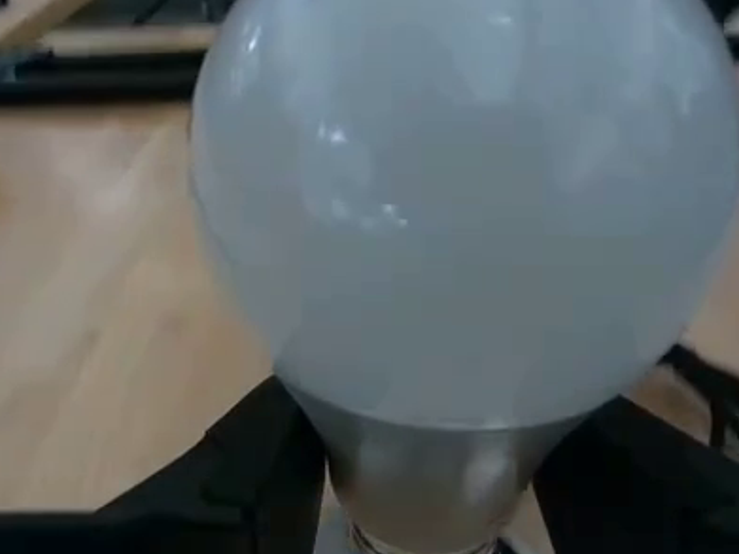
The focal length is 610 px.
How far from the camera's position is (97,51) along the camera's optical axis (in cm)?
52.5

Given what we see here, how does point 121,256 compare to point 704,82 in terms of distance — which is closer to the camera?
point 704,82

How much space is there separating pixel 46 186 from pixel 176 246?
12.3 centimetres

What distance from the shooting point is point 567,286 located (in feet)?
0.176

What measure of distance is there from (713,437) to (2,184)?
0.424m

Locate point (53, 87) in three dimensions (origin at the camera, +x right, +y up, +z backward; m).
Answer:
(-0.250, 0.150, -0.480)

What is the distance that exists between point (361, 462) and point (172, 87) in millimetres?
461

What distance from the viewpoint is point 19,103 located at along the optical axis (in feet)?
1.594

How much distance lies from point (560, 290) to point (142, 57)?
0.532 metres

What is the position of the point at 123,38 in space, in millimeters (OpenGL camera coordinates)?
(-229, 222, -565)

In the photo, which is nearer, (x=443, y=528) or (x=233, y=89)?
(x=233, y=89)

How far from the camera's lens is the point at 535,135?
0.051m

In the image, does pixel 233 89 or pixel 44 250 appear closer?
pixel 233 89

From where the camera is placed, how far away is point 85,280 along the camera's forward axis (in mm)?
318

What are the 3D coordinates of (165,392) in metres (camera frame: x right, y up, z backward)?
(-0.087, -0.049, -0.259)

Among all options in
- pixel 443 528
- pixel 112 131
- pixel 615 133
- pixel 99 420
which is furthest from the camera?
pixel 112 131

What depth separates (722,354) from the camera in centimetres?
26.2

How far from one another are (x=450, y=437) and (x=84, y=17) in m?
0.849

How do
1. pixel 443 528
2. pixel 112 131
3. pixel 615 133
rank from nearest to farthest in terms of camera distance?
pixel 615 133
pixel 443 528
pixel 112 131

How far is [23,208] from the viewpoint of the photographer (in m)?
0.374

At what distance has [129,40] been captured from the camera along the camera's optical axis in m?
0.557

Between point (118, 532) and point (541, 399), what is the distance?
39 mm

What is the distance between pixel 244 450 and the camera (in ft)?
0.228
